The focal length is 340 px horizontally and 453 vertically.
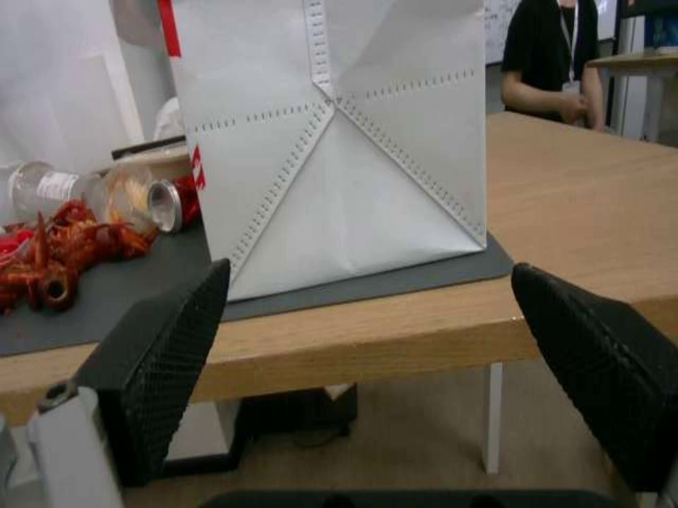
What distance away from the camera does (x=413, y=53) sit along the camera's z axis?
0.204 meters

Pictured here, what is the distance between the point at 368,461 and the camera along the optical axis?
1.038 meters

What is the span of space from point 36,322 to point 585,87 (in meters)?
1.797

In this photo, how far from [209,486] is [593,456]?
1107 mm

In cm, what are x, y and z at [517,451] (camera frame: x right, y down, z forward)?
(50.6, 42.4, 98.0)

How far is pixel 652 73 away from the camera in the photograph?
3.259 ft

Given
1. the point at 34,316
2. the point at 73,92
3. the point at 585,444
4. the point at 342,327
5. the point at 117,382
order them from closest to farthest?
the point at 117,382 < the point at 342,327 < the point at 34,316 < the point at 73,92 < the point at 585,444

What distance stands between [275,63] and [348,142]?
0.057 metres

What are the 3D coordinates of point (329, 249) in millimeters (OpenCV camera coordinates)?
(-8, -3, 230)

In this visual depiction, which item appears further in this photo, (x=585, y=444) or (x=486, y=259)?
(x=585, y=444)

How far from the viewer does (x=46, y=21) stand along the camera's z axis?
29.01 inches

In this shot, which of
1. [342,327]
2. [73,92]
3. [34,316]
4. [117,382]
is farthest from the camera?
[73,92]

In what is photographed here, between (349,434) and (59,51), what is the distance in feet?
3.559

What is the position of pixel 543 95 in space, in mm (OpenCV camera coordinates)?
(868, -513, 1462)

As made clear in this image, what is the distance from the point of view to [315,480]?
1.016 meters

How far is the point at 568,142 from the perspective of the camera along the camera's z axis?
1.285 feet

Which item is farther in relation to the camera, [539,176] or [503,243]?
[539,176]

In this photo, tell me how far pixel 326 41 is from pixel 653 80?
4.040 feet

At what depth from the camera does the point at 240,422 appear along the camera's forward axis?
1.141 meters

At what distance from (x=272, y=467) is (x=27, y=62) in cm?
100.6

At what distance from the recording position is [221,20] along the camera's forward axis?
0.648ft

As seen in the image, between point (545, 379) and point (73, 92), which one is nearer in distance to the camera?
point (73, 92)

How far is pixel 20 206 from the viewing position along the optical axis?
1.733 ft
